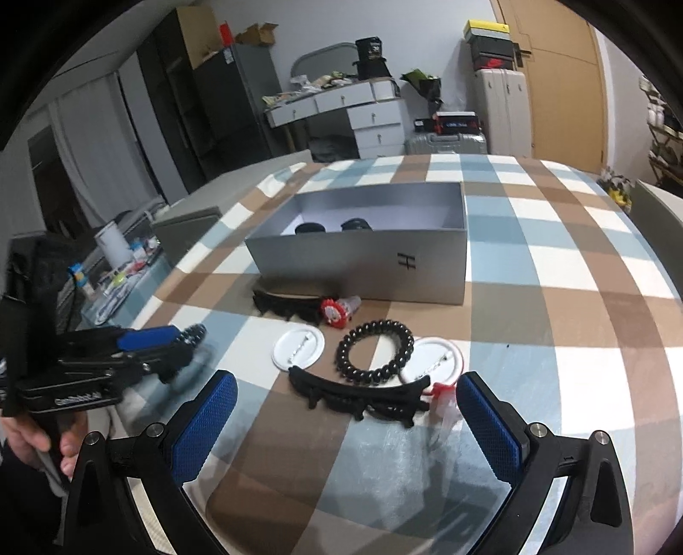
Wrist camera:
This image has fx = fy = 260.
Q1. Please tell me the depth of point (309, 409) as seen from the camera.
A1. Maybe 0.156m.

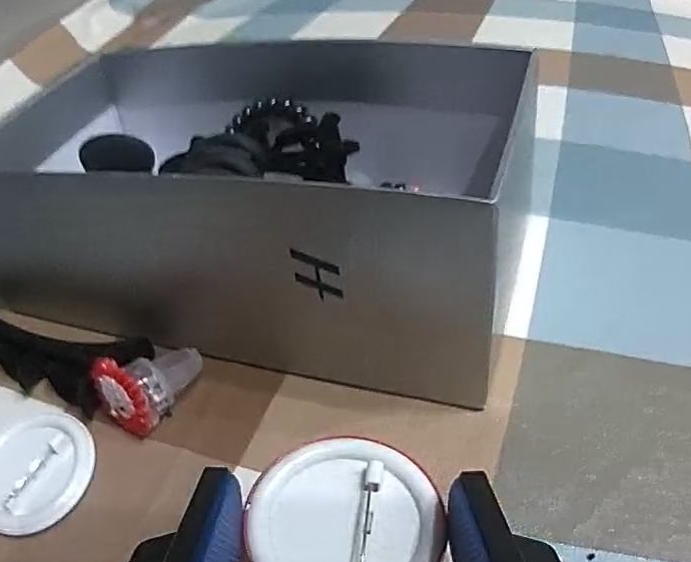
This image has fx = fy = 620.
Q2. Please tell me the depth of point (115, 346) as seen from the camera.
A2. Maybe 0.179m.

